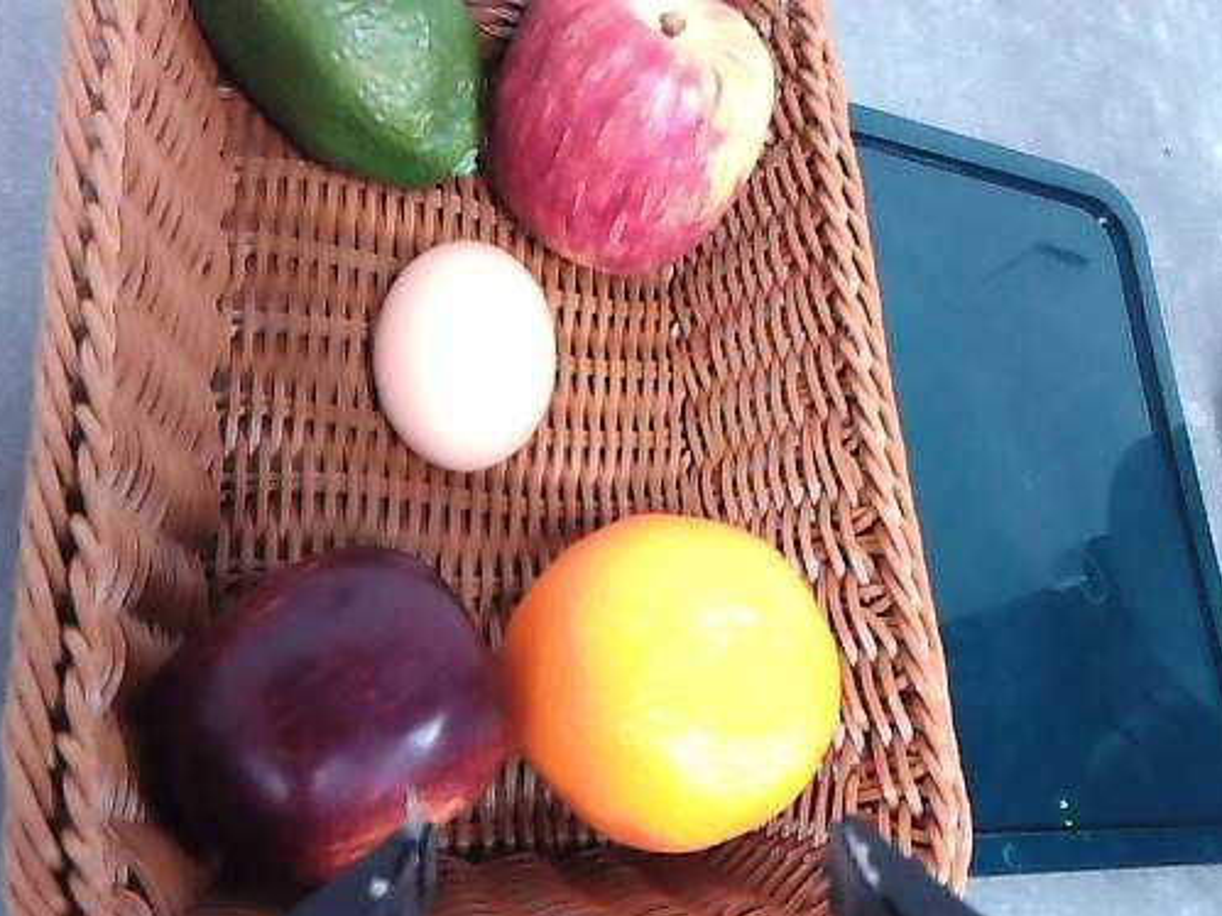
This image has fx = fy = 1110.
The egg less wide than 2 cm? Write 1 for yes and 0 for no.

0

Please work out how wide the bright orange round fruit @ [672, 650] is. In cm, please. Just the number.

7.2

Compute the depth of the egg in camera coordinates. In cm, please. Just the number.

26.4

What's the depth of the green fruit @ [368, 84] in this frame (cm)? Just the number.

26.8

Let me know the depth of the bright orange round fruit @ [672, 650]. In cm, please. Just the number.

23.3

